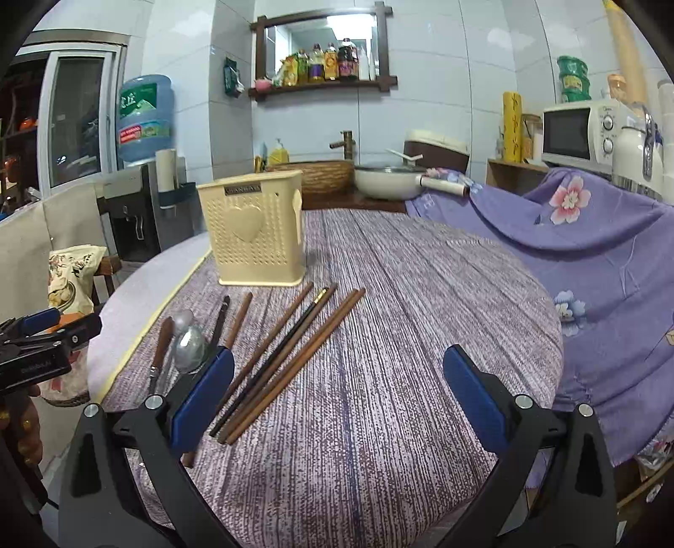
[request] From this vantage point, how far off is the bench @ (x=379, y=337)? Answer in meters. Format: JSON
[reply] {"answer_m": 0.261}
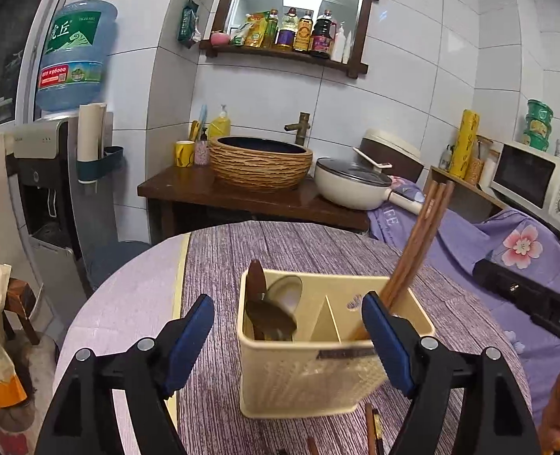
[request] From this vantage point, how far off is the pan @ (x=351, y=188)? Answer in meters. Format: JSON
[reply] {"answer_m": 0.731}
